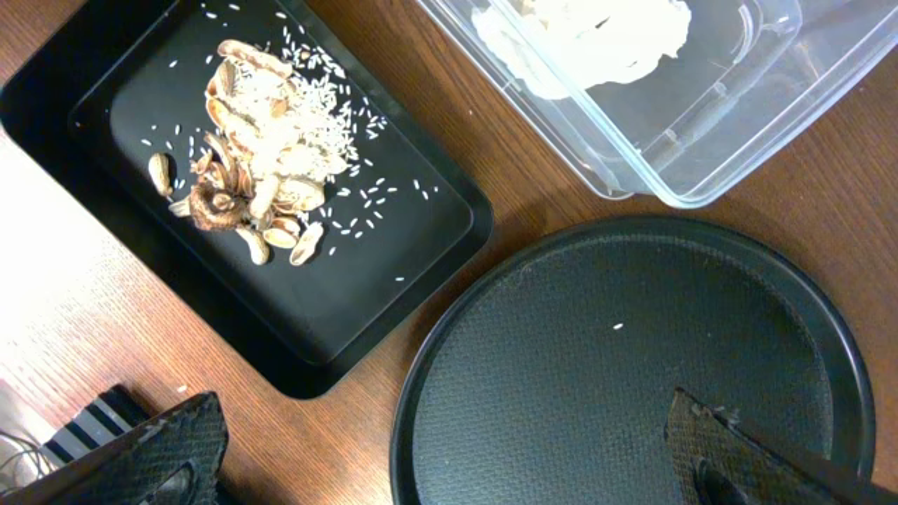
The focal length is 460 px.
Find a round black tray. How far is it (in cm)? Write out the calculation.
Position in the image: (647, 306)
Endpoints: (413, 362), (860, 359)
Apparent span = √((860 − 413)² + (362 − 359)²) = 447 px
Actual span ≈ 33.8 cm
Depth = focal length × actual span ÷ apparent span = 460 × 33.8 ÷ 447 = 34.8 cm
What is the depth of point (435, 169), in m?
0.33
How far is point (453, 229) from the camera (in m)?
0.33
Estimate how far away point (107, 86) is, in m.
0.31
